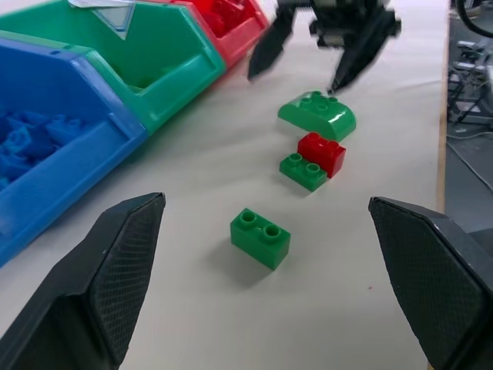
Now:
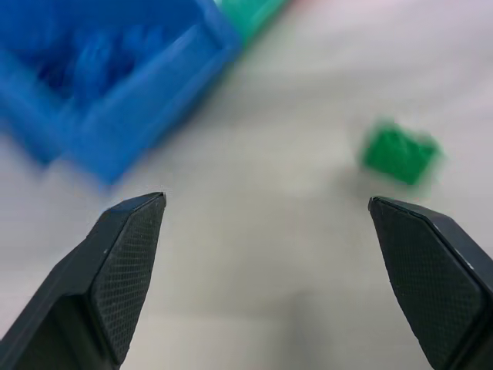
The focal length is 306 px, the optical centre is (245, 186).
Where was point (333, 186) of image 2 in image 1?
[212, 258]
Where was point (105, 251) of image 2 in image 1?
on the gripper
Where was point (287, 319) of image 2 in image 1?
out of view
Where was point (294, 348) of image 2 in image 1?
out of view
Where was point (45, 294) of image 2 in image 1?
on the gripper
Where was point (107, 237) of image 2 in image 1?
on the gripper
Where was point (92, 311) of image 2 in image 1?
on the gripper
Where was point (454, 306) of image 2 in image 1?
on the gripper
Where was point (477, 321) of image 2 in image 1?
on the gripper
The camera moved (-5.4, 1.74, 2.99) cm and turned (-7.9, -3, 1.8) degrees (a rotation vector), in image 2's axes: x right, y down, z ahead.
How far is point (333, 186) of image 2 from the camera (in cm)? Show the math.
In image 1: (212, 258)
Lens distortion: small
Without the rotation = (212, 258) rotated by (7.9, 3, -1.8) degrees = (230, 215)
Parallax in x = 230 − 333 = -103 px
Pixels from centre = 230 − 245 = -15 px
Depth = (focal length × move right − pixels from centre × move ahead) / parallax = (306 × (-5.4) − (-15) × 2.99) / (-103) = (-1652.4 − (-44.85)) / (-103) = -1607.55 / (-103) = 15.6 cm
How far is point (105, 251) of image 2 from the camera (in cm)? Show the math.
In image 1: it moves with the camera, so can't triangulate
Estimated depth ≈ 6.2 cm
